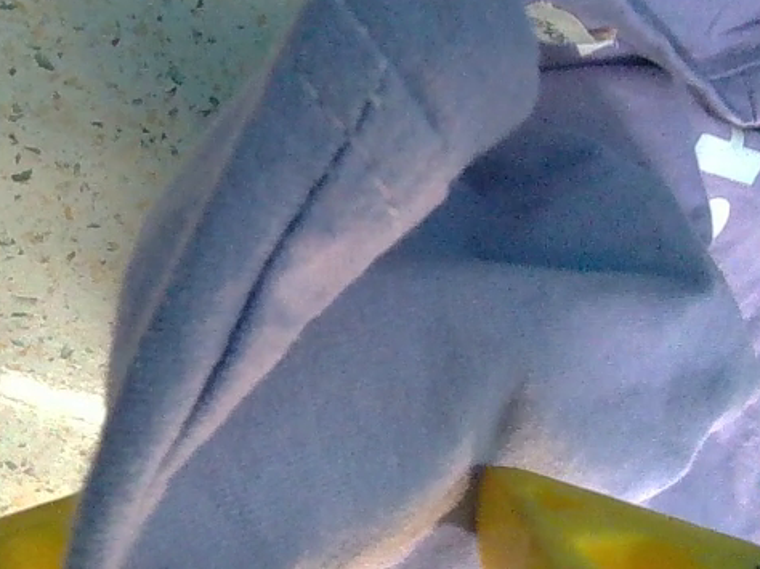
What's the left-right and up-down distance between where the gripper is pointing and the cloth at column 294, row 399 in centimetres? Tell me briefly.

It needs 0.6cm to the left and 1.9cm up.

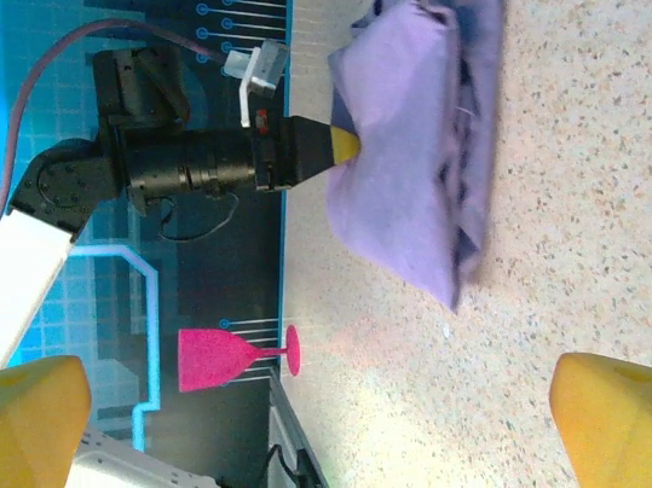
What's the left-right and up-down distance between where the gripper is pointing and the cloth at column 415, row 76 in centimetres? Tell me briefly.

It needs 6.8cm to the right and 0.7cm up.

